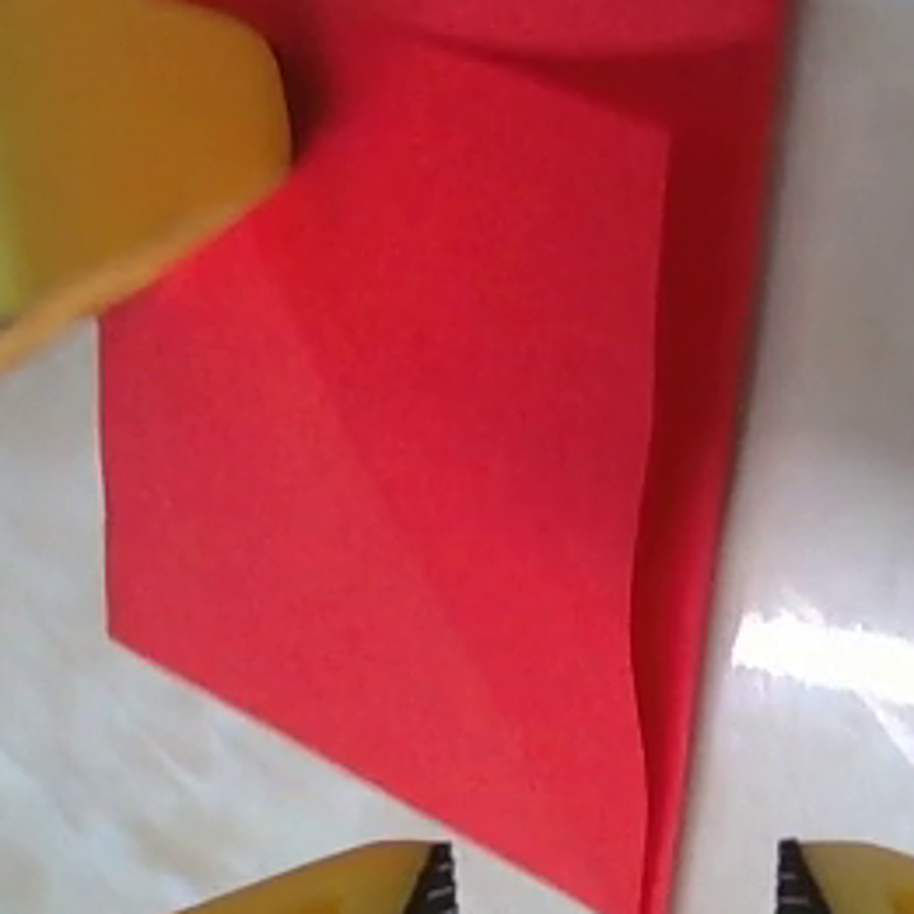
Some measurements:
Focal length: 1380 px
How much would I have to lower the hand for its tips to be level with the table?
0.042 metres
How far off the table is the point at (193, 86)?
0.019 metres
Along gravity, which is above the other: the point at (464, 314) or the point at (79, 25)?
The point at (79, 25)
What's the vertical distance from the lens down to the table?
0.109 metres
